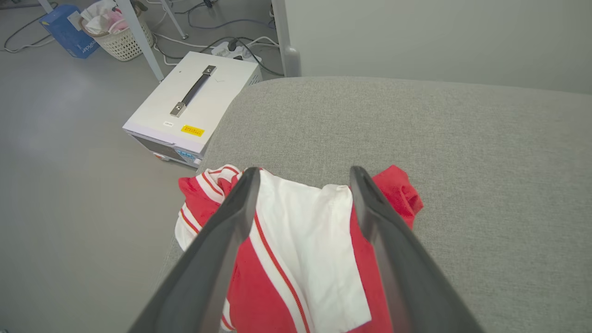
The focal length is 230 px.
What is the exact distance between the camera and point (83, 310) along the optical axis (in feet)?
1.82

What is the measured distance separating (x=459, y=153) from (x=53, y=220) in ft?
3.52

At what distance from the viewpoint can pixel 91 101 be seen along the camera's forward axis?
0.92 metres

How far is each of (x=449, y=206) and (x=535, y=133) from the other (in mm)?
160

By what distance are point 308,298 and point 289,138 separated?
0.613 ft

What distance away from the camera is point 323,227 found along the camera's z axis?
0.19 m

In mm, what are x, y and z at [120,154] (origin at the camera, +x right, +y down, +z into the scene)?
(-612, -16, 778)

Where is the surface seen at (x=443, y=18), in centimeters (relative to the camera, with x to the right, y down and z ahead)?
(28.7, -27.1, 42.2)

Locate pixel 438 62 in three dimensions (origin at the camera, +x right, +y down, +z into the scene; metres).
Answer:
(0.326, -0.218, 0.502)

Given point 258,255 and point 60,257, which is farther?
point 60,257

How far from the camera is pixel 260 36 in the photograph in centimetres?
102.9

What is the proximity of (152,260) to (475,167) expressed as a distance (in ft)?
2.41

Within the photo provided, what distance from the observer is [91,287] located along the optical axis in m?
0.58

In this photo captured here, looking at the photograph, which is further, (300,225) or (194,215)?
(194,215)

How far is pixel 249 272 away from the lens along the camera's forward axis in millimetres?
175

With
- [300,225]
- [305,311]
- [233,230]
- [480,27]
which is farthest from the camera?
[480,27]

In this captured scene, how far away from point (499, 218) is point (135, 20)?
1025 millimetres

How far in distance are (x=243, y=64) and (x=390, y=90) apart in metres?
0.49

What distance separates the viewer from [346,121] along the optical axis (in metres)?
0.30

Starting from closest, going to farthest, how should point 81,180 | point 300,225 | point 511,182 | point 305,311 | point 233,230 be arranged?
point 233,230
point 305,311
point 300,225
point 511,182
point 81,180

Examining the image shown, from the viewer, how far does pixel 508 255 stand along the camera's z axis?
0.20m

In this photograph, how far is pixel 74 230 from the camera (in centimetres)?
66.1

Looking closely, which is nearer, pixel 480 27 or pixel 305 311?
pixel 305 311
